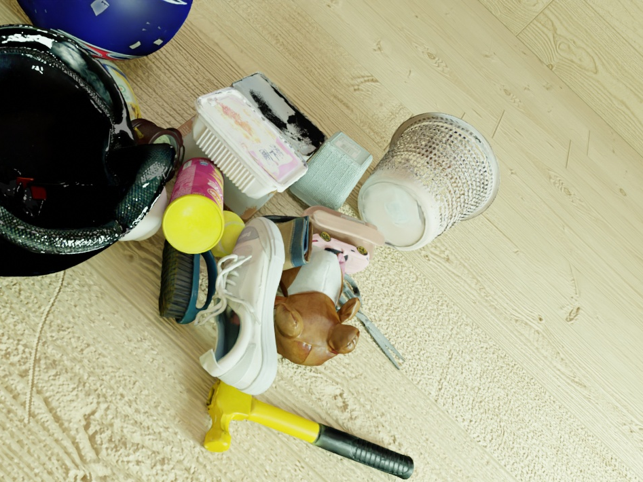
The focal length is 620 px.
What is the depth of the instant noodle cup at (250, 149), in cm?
90.0
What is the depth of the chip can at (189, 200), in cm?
81.0
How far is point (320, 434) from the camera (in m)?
0.77
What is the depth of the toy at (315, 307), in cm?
86.8
